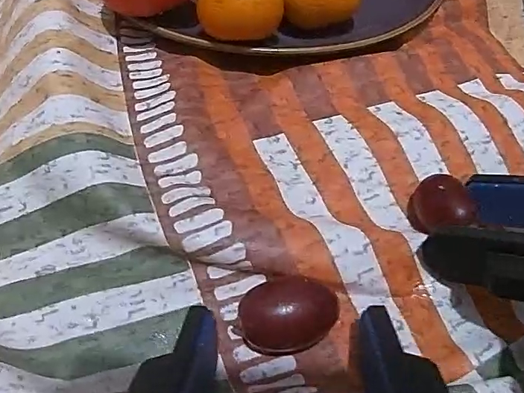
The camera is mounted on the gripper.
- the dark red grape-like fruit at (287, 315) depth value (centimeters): 11.8
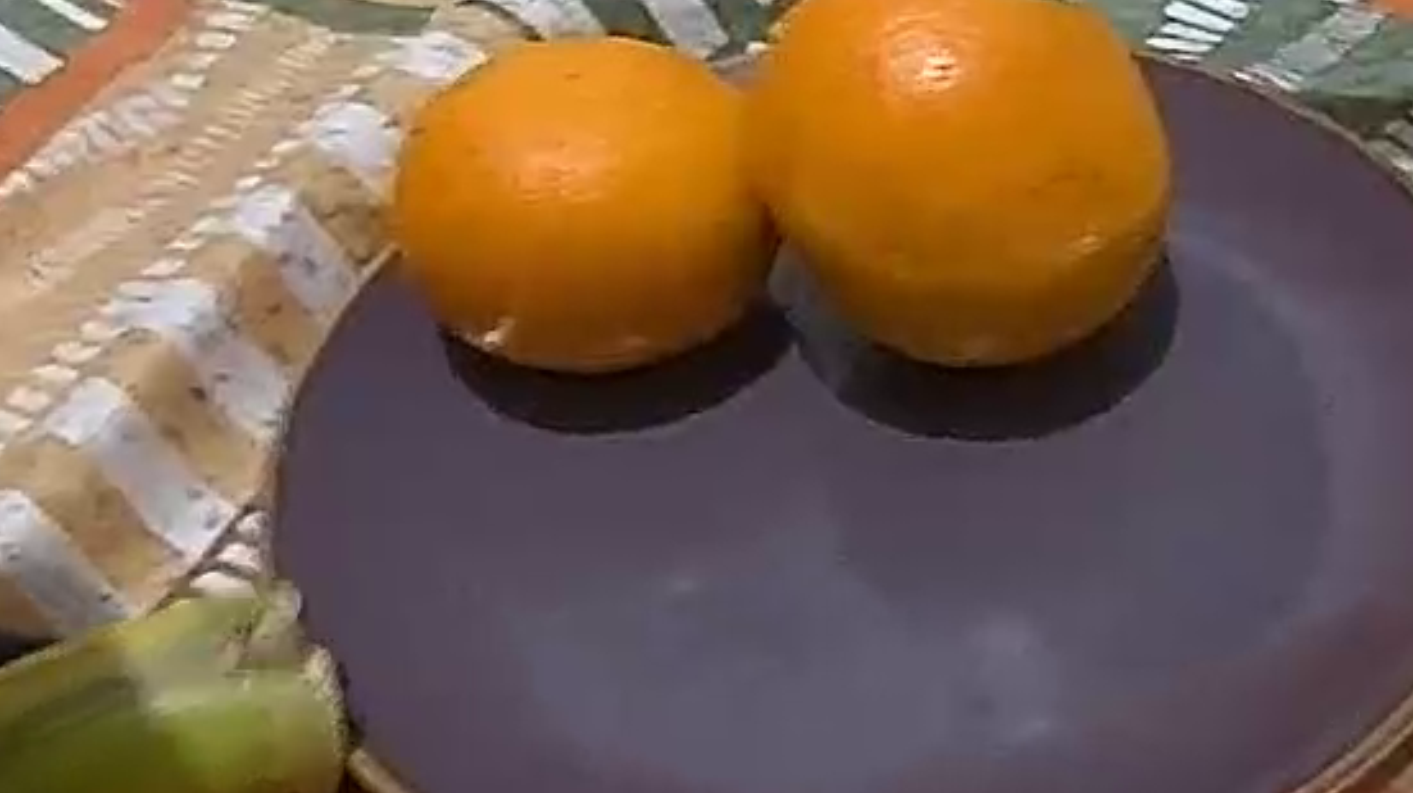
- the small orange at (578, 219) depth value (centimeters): 23.7
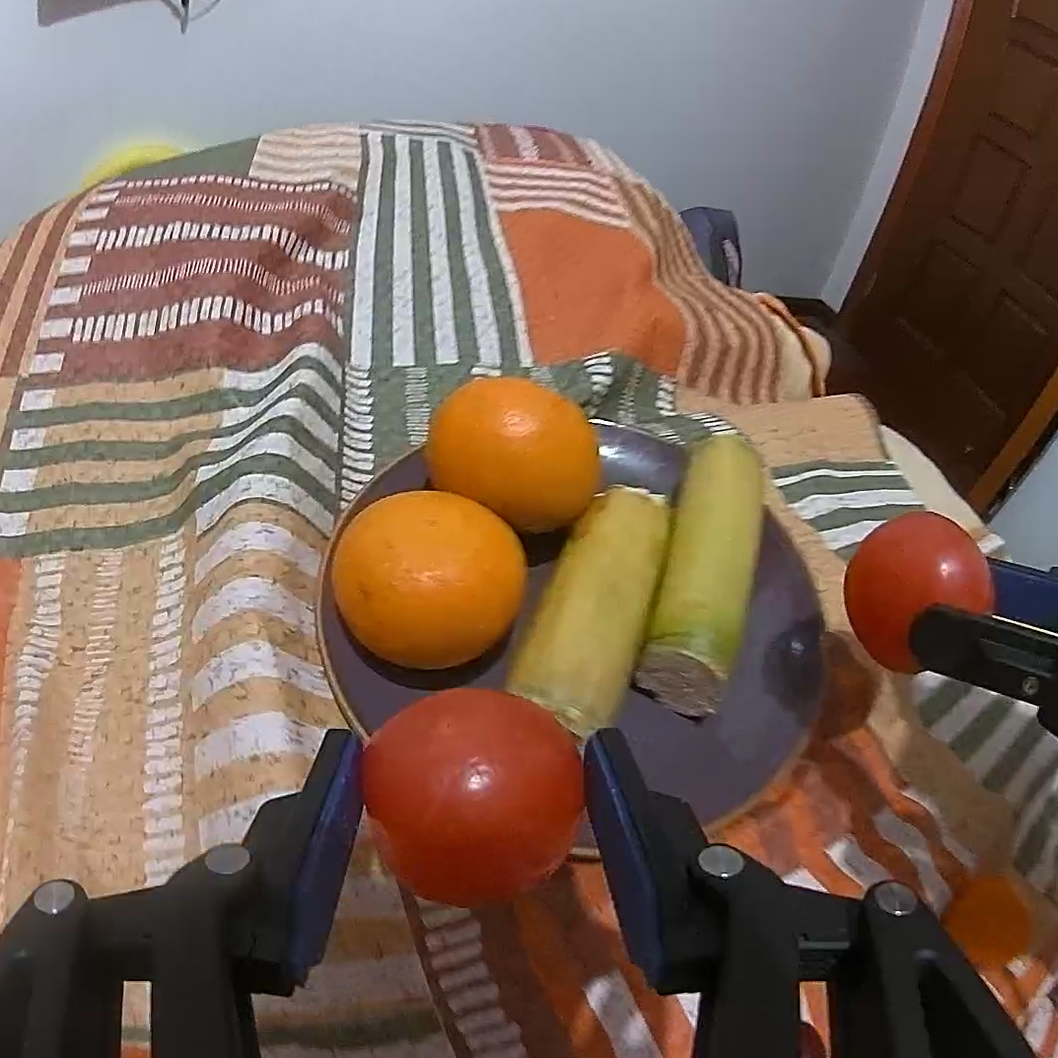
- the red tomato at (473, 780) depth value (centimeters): 10.4
